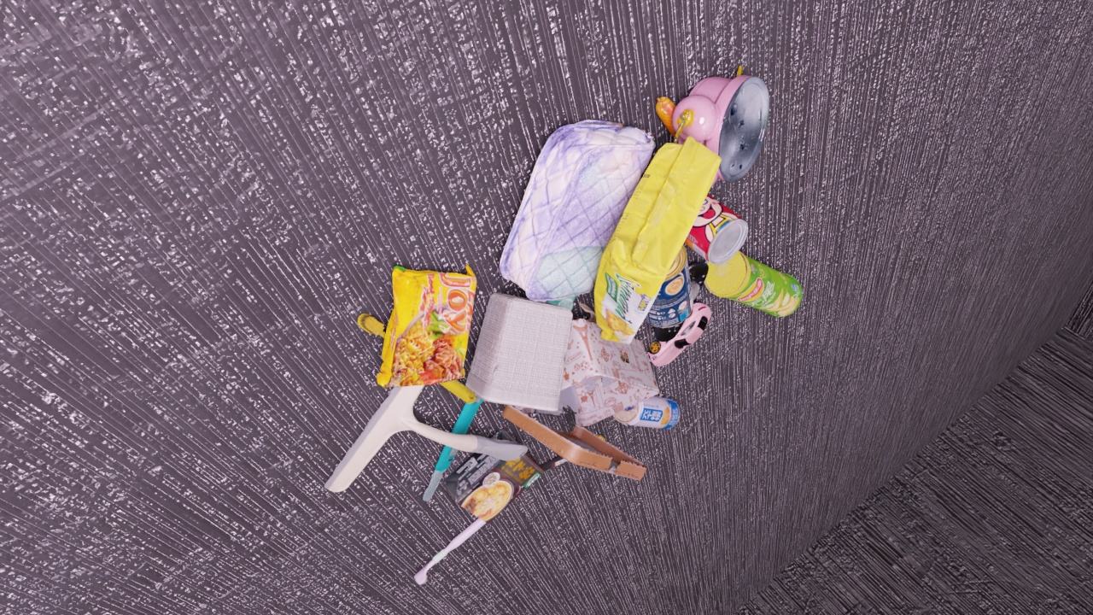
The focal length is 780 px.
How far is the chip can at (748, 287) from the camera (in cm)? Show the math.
Edges: (707, 266), (802, 299)
Physical size across the view ≈ 15.3 cm
Size in the image = √((802 - 707)² + (299 - 266)²) = 101 px
Depth = focal length · physical size / size in the image = 780 · 15.3 / 101 = 118.2 cm
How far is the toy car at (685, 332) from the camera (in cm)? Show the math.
Edges: (651, 363), (710, 308)
Physical size across the view ≈ 12.3 cm
Size in the image = √((710 - 651)² + (363 - 308)²) = 81 px
Depth = focal length · physical size / size in the image = 780 · 12.3 / 81 = 118.4 cm
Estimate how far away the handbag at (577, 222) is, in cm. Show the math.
Edges: (610, 122), (530, 300)
Physical size across the view ≈ 20.8 cm
Size in the image = √((610 - 530)² + (300 - 122)²) = 195 px
Depth = focal length · physical size / size in the image = 780 · 20.8 / 195 = 83.2 cm
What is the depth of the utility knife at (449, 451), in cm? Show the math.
Edges: (476, 397), (424, 501)
Physical size across the view ≈ 15.2 cm
Size in the image = √((476 - 424)² + (501 - 397)²) = 116 px
Depth = focal length · physical size / size in the image = 780 · 15.2 / 116 = 102.2 cm
